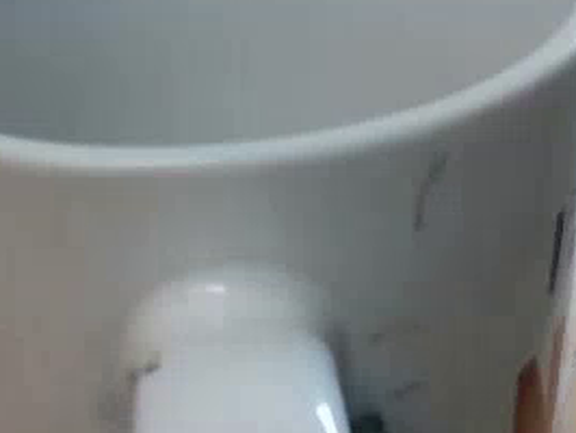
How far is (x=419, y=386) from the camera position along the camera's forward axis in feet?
0.41

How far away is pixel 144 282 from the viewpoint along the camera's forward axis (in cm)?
10.9

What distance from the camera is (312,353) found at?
4.20 inches

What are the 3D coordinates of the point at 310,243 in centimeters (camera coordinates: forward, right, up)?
(11.0, 0.2, -0.2)

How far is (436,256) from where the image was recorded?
118 millimetres

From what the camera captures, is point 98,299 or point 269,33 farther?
point 269,33

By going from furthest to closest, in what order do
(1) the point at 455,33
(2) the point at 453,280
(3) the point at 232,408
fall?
(1) the point at 455,33 > (2) the point at 453,280 > (3) the point at 232,408

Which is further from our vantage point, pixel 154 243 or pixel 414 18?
pixel 414 18

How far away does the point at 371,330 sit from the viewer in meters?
0.12

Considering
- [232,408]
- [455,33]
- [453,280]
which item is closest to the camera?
[232,408]

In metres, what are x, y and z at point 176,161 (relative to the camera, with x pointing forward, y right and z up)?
(0.105, -0.009, 0.004)

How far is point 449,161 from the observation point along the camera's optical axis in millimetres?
114

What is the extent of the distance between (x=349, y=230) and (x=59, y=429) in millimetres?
33

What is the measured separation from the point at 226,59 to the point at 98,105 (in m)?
0.02

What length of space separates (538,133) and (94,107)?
0.07 metres

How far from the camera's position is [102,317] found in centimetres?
11.1

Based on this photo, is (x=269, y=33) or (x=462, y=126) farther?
(x=269, y=33)

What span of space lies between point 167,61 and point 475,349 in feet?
0.22

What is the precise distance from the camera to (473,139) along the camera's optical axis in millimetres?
115

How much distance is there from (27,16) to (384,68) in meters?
0.05

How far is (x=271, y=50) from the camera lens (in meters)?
0.18

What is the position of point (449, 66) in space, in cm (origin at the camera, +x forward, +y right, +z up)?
(16.3, 2.0, 1.8)

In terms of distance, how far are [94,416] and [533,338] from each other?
4.7cm
